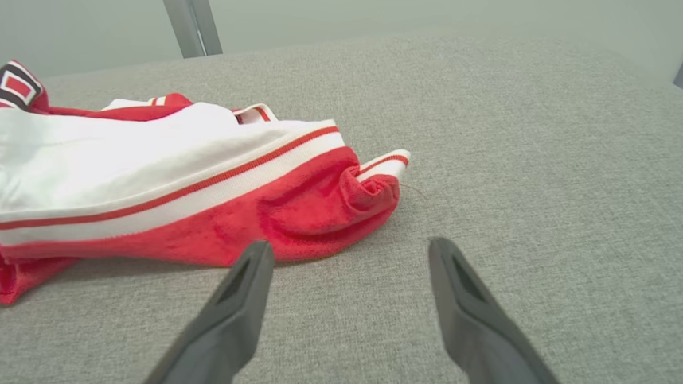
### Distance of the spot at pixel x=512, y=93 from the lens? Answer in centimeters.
Maybe 30 cm.

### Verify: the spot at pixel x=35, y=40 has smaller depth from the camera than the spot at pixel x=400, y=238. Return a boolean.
False

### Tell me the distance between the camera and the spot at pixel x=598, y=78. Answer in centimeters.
It's 32 cm away.

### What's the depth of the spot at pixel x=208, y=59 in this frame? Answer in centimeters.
It's roughly 39 cm from the lens.

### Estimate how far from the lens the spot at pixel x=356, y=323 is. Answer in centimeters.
Roughly 16 cm.

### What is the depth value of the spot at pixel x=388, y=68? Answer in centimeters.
Roughly 34 cm from the viewpoint.

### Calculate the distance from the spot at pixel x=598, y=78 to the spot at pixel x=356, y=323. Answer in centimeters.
Roughly 29 cm.

